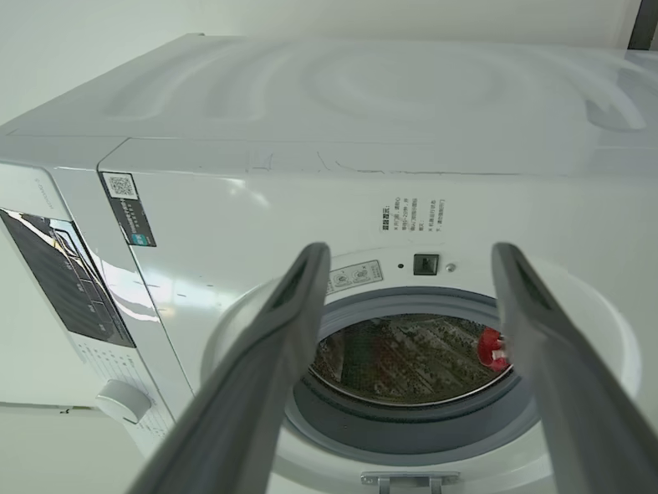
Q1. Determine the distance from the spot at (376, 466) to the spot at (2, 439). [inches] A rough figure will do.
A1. about 57 inches

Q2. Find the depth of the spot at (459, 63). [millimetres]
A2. about 539 millimetres

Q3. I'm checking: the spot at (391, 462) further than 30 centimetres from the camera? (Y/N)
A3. Y

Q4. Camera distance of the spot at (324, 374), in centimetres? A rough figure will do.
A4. about 63 centimetres

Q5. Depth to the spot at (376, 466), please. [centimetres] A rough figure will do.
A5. about 59 centimetres

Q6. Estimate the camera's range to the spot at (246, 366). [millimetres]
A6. about 78 millimetres

